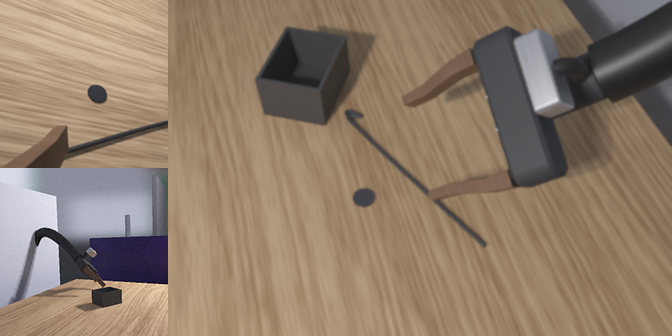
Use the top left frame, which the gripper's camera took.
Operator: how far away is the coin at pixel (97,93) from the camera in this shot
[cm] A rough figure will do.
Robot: 24cm
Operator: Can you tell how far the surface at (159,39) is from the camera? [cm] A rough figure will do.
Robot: 36cm
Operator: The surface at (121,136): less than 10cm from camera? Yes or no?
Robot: no
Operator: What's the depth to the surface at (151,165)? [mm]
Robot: 204mm
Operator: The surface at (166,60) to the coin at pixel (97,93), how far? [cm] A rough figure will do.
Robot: 17cm
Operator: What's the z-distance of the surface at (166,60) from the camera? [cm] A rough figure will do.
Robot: 32cm
